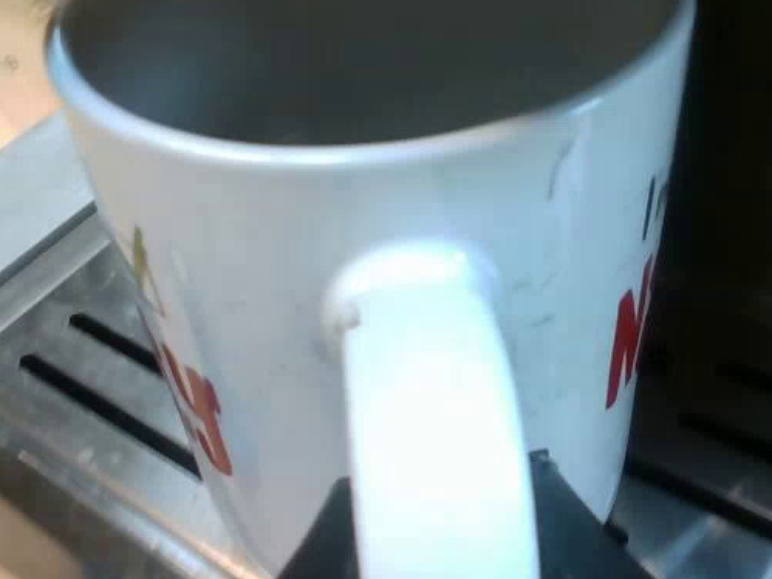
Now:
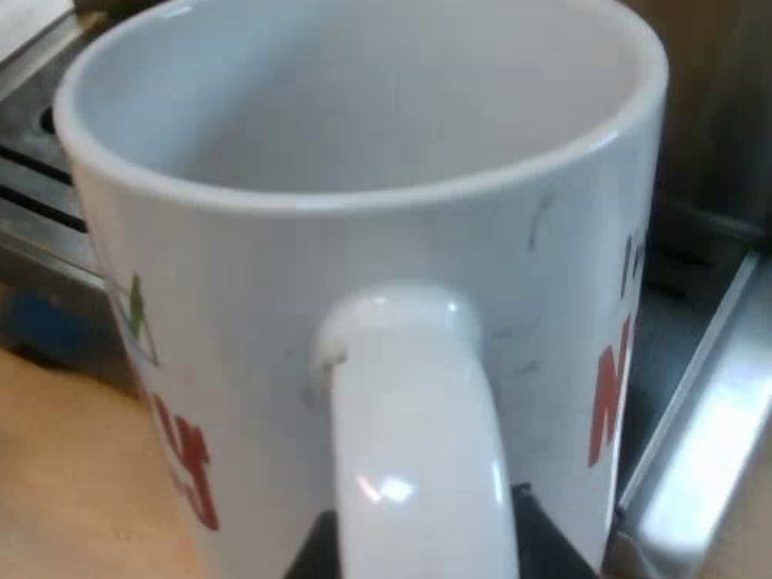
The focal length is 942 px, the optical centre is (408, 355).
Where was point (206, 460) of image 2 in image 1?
moved
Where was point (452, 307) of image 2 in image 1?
moved
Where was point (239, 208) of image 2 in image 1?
moved
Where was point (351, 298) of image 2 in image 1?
moved
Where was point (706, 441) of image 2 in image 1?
out of view
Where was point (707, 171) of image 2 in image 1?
out of view
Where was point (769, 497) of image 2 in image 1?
out of view
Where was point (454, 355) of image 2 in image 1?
moved
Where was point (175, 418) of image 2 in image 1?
moved
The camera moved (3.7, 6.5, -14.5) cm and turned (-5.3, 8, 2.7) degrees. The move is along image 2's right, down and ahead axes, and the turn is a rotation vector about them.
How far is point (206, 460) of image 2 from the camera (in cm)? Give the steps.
In image 1: it moved, so can't triangulate
Depth by eye ≈ 14.6 cm
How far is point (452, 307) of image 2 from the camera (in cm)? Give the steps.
In image 1: it moved, so can't triangulate
Depth by eye ≈ 11.2 cm
